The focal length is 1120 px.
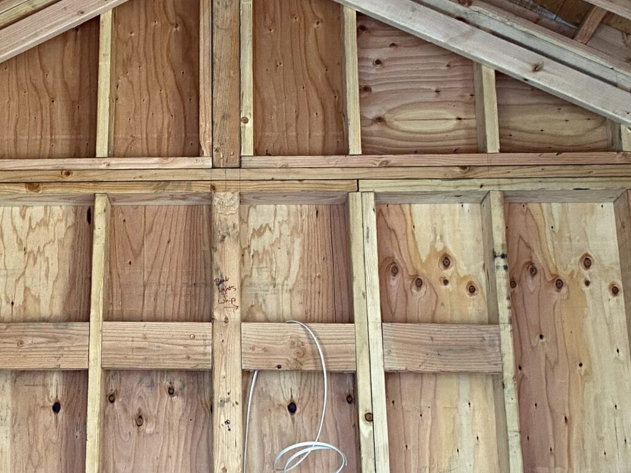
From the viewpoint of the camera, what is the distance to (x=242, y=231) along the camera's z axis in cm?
402

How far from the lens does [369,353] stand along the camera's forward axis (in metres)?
3.81

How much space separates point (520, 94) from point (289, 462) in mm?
1568

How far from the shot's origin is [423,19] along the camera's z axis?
408 centimetres

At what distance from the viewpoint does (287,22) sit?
4.21 m

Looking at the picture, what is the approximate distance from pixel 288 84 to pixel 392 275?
2.62 feet

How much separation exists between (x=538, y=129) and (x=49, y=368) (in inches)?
76.4

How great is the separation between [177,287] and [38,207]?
595mm

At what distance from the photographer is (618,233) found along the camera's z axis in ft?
13.5

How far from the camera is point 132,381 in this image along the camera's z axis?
12.7ft

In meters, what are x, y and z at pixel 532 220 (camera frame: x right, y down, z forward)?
(0.76, -0.06, 4.11)

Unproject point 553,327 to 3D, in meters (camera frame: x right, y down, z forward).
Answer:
(0.81, 0.31, 4.02)

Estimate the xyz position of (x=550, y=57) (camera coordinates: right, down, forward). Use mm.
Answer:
(814, -632, 4064)

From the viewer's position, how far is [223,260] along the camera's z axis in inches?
152

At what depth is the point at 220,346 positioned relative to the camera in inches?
149

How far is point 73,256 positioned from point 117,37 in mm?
856

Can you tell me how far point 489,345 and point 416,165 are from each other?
66 cm

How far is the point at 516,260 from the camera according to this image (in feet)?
13.4
